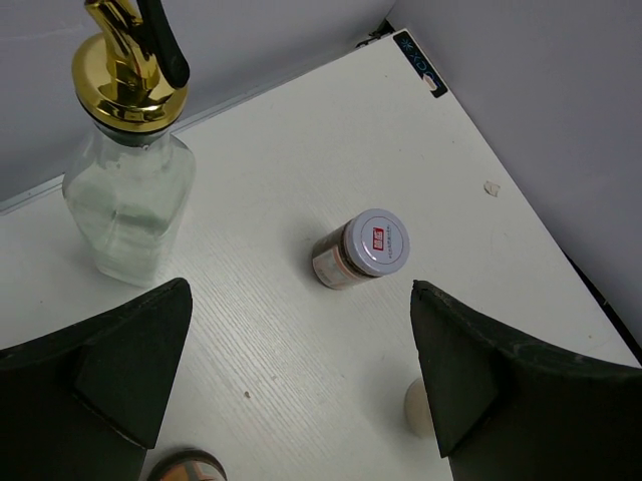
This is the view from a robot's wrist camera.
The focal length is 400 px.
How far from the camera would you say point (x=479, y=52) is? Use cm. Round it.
54cm.
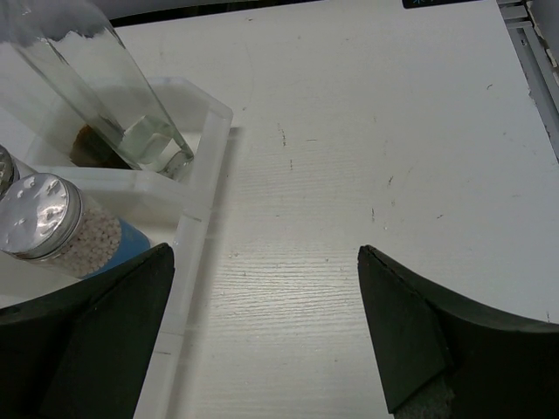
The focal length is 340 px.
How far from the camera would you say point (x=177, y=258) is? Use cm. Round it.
31cm.
